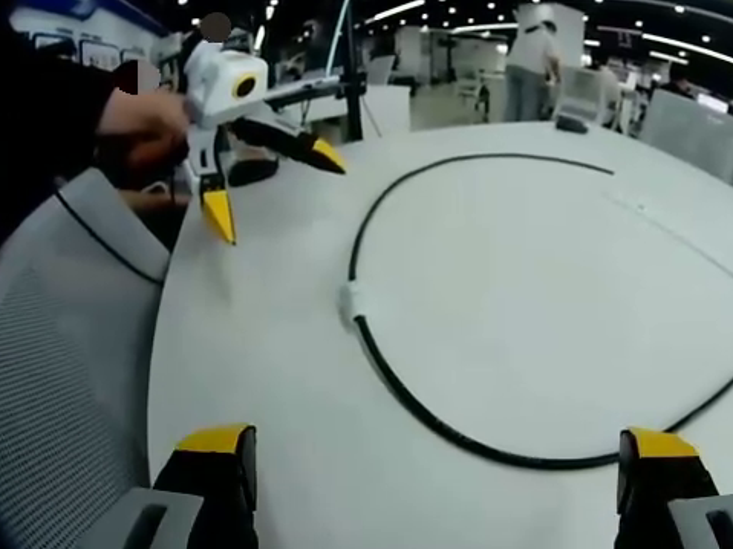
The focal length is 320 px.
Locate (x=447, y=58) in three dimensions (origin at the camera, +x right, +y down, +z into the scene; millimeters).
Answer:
(1279, -3879, 4736)

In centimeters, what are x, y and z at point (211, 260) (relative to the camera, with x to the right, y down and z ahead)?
(-17.7, -1.5, 33.9)

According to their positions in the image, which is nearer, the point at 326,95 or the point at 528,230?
the point at 528,230

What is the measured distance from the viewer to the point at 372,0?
433.9 cm

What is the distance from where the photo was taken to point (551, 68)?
7.476ft

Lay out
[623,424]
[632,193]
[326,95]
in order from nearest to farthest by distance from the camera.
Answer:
1. [623,424]
2. [632,193]
3. [326,95]

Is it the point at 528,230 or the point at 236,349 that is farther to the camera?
the point at 528,230

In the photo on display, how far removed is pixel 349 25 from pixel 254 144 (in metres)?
0.487

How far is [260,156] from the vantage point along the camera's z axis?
572mm

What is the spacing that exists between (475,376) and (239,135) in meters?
0.318

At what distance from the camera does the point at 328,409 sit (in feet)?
0.588

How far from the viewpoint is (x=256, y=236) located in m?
0.369

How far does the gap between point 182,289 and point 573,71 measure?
10.738 feet

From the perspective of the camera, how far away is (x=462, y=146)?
1.937 ft

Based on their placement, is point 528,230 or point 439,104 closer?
point 528,230

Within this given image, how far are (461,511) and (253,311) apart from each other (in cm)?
21.3

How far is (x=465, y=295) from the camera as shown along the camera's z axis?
242mm

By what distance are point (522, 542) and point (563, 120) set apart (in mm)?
973

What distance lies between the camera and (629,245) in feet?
0.867

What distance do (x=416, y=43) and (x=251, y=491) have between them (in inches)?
247.45

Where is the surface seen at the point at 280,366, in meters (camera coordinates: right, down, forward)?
(-0.060, 0.062, 0.210)

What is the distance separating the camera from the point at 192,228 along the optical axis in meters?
0.427

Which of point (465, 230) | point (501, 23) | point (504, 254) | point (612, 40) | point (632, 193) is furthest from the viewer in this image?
point (501, 23)
